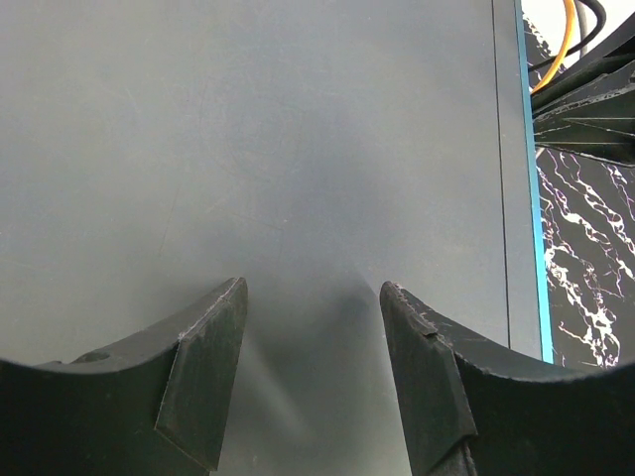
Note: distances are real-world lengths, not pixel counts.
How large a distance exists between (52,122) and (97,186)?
3.7cm

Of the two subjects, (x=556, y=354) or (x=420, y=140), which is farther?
(x=556, y=354)

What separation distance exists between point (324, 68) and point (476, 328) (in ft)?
0.481

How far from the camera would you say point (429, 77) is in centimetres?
21.0

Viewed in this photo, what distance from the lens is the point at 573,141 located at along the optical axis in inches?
9.52

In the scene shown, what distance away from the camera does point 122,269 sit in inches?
5.84

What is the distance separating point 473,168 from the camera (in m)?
0.194

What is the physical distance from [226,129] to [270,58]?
1.93 inches

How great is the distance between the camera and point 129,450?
0.202 ft

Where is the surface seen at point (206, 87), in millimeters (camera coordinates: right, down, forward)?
(-53, -73, 183)

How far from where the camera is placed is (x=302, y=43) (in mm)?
202

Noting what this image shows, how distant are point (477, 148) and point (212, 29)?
149 mm

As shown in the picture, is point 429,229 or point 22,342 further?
point 429,229

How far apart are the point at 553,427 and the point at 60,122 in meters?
0.195

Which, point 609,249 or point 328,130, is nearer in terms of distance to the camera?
point 328,130

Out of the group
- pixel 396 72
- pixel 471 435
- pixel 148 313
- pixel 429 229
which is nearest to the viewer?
pixel 471 435

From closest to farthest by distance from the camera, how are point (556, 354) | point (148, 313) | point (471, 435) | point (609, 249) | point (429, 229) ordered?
1. point (471, 435)
2. point (148, 313)
3. point (429, 229)
4. point (556, 354)
5. point (609, 249)

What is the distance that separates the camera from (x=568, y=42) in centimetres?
33.0

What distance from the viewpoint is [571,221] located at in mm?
586

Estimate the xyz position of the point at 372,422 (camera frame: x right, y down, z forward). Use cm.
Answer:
(2.0, 6.9, 14.7)

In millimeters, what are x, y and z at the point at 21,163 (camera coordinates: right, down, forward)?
(-120, -32, 154)

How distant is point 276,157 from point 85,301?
97mm

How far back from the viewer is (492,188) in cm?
19.2
